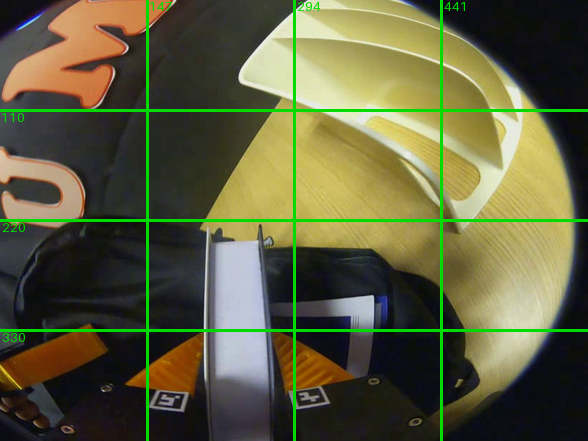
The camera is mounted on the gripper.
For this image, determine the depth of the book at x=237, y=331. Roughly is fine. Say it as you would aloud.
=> Ten centimetres.
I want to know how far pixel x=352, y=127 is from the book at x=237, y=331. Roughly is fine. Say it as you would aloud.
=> Sixteen centimetres.
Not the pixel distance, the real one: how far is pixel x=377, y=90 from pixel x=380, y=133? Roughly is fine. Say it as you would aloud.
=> Nine centimetres.
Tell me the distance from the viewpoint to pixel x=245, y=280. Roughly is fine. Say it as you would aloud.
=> Twelve centimetres.
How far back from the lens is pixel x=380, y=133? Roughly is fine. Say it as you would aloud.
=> Twenty-nine centimetres.
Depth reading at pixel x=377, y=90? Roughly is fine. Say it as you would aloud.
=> Twenty-eight centimetres.
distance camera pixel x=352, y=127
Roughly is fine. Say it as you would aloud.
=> Fourteen centimetres.
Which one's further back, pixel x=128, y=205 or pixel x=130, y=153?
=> Pixel x=128, y=205.
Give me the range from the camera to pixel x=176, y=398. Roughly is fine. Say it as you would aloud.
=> Five centimetres.
